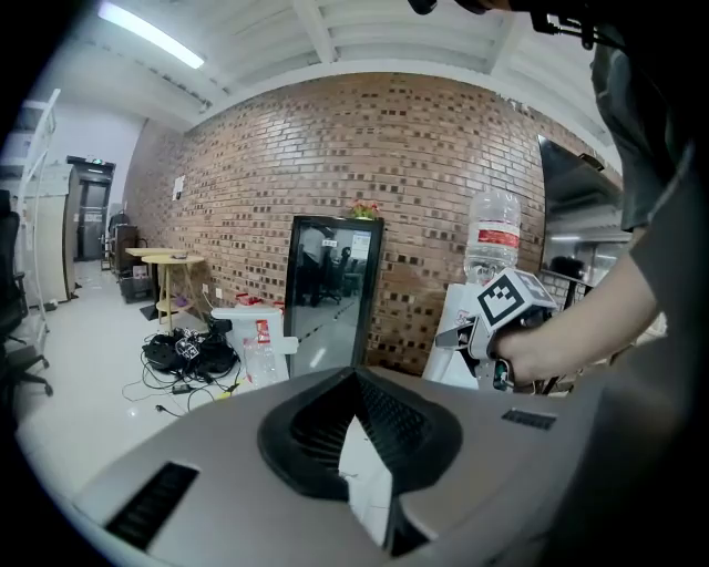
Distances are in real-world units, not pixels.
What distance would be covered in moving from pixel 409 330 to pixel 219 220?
1.931 meters

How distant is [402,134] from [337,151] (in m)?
0.478

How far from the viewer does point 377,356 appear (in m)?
1.176

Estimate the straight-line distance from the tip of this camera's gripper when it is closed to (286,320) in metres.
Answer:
0.756

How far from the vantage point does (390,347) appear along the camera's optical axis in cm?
114.5

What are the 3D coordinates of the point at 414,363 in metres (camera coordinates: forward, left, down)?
(1.125, -0.442, 0.627)

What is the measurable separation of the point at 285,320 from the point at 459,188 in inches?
51.24

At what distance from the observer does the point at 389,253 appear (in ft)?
3.478

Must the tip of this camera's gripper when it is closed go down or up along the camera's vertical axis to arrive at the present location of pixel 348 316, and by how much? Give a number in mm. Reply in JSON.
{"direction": "down", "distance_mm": 102}

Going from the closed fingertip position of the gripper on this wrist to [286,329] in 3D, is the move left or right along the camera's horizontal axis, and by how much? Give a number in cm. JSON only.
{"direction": "left", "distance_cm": 34.9}

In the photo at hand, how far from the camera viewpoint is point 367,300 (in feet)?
2.210

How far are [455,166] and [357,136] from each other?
2.350 ft

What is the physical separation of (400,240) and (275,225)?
3.085 ft

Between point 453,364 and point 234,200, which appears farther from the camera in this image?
point 234,200

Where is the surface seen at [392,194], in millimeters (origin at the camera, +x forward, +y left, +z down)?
(1002, -242, -555)

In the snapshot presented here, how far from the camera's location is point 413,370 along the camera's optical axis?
113.4 centimetres

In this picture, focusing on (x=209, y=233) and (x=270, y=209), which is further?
(x=209, y=233)

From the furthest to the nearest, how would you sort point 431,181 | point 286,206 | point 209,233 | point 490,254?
1. point 209,233
2. point 286,206
3. point 431,181
4. point 490,254

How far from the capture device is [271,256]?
123.3 cm

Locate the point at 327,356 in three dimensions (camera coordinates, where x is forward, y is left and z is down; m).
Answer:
(0.744, 0.132, 0.363)

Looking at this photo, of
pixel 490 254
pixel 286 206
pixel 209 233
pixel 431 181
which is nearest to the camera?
pixel 490 254

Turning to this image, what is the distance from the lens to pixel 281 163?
1.114m

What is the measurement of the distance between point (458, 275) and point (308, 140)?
58.22 inches

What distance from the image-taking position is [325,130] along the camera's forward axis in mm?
1015

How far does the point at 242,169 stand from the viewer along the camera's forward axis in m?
1.193

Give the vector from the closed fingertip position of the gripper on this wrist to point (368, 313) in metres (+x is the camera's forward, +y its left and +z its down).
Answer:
(0.572, -0.046, 0.089)

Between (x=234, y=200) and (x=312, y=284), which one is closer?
(x=312, y=284)
